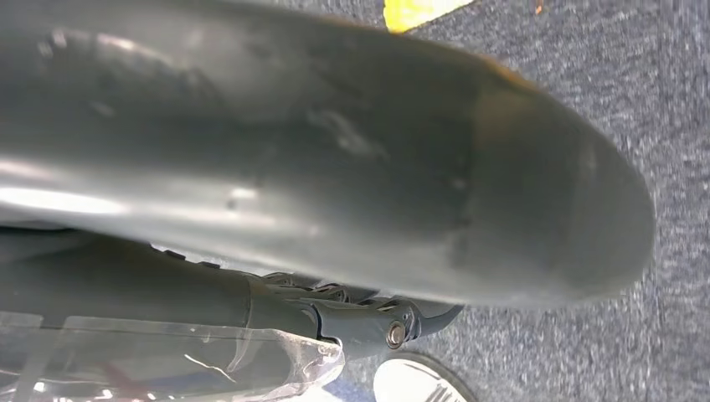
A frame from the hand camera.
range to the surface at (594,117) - 539mm
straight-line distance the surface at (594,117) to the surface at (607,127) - 23mm
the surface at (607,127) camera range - 532mm
